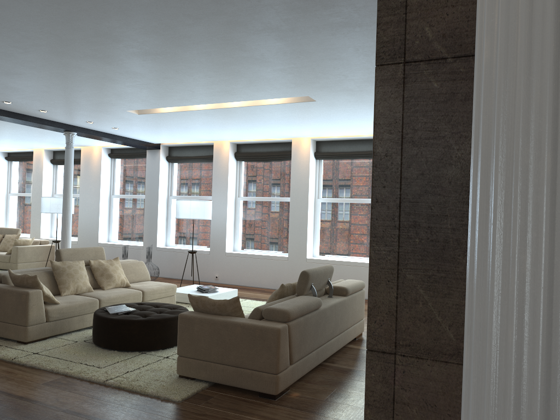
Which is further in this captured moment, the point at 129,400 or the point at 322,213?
the point at 322,213

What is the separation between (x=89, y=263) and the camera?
21.9 feet

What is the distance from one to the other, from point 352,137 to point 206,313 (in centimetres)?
567

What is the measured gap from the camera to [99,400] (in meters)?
3.77

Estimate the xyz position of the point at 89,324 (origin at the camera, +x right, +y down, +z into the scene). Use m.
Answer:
(-2.32, 1.39, 5.91)

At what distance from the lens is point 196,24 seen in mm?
3890

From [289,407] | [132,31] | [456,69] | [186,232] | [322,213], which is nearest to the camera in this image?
[456,69]

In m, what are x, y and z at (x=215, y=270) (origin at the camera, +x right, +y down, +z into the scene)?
(-1.36, 1.28, 10.30)

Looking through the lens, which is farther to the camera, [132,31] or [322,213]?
[322,213]

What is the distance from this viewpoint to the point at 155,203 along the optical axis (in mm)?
11052

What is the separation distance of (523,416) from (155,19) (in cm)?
399

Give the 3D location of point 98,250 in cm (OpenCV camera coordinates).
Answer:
(-260, 58, 696)

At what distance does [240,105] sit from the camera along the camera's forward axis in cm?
684

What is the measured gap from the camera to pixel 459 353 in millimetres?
1580

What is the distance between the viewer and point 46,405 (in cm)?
364

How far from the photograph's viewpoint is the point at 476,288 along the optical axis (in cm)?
44

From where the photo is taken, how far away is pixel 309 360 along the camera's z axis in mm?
4471

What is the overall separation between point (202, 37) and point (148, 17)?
525mm

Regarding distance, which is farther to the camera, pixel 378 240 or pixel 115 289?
pixel 115 289

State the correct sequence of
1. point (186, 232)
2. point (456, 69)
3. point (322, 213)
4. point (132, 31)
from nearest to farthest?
point (456, 69) → point (132, 31) → point (322, 213) → point (186, 232)

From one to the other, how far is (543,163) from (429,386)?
141cm

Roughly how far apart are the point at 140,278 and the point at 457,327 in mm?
6510

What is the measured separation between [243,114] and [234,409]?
4722 mm
